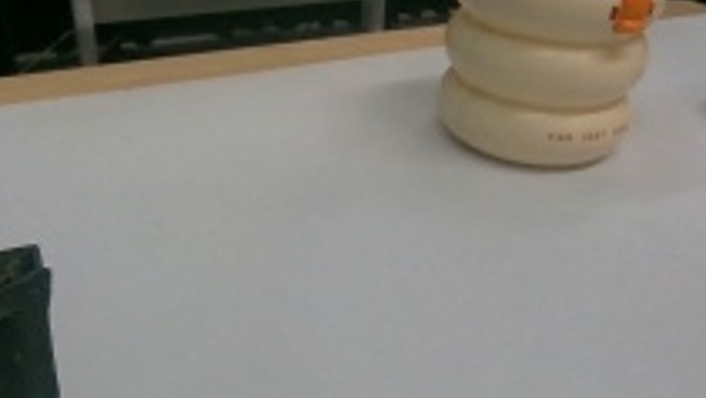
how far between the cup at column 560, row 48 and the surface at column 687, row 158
about 112 mm

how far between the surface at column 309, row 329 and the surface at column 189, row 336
about 42 mm

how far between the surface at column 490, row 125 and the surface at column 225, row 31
about 1987 mm

